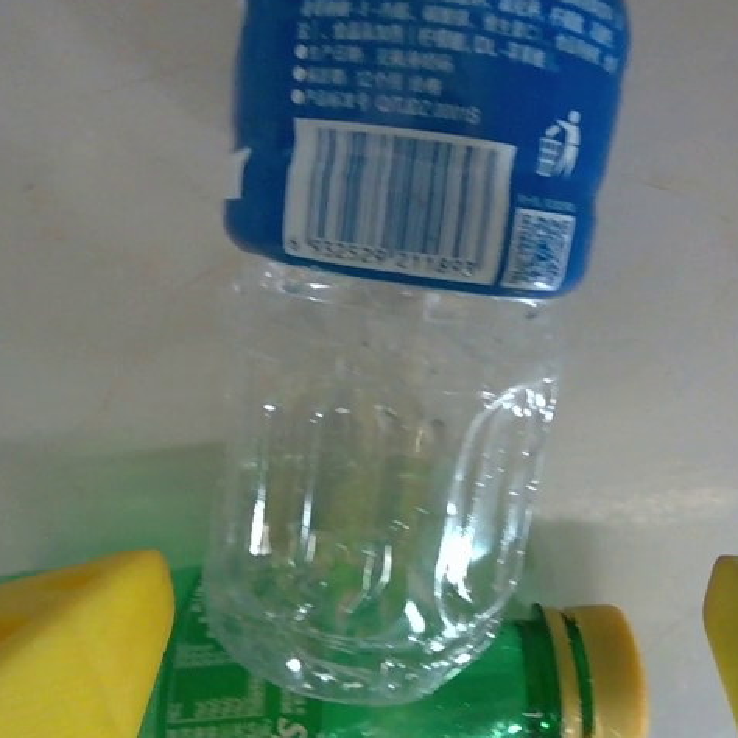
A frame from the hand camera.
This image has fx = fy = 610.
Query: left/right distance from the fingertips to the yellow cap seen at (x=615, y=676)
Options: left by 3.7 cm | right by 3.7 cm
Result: right by 3.7 cm
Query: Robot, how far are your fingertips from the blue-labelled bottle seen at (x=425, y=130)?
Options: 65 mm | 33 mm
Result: 65 mm
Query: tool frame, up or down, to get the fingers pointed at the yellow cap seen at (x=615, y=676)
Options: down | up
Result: down
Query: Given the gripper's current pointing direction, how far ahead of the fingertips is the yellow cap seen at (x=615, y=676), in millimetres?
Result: 15 mm
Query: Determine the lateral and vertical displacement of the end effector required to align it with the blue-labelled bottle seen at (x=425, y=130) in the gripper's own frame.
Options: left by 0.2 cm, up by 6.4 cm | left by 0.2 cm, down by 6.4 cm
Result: left by 0.2 cm, up by 6.4 cm
